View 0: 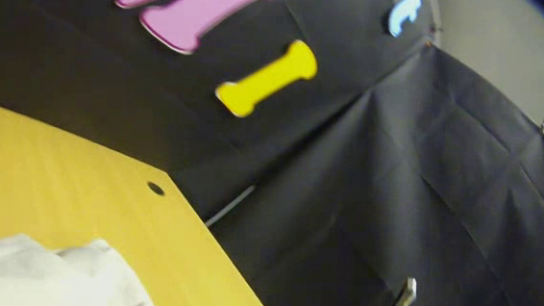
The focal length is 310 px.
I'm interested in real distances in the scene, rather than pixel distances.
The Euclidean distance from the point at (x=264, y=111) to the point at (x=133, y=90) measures 42.1cm.
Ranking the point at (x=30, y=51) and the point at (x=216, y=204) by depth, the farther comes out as the point at (x=216, y=204).
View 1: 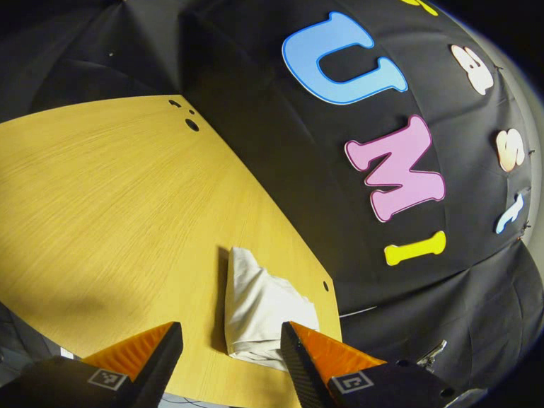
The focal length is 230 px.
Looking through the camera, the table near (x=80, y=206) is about 19.5cm away.
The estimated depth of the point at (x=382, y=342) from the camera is 88.5cm.
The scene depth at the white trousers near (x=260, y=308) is 29.0cm.
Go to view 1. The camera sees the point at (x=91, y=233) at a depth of 19.4cm.
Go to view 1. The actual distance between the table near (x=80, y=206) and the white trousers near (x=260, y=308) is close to 28.7cm.
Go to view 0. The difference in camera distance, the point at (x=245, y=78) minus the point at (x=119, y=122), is 11.6cm.
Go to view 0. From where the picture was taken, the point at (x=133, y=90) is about 62.1cm away.
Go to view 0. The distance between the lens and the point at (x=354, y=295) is 103.7cm.
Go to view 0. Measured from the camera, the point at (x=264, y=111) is 94.1cm away.
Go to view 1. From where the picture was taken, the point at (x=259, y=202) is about 74.9cm away.
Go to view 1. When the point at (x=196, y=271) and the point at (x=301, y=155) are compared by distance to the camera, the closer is the point at (x=196, y=271).
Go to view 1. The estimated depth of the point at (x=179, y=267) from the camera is 29.5cm.
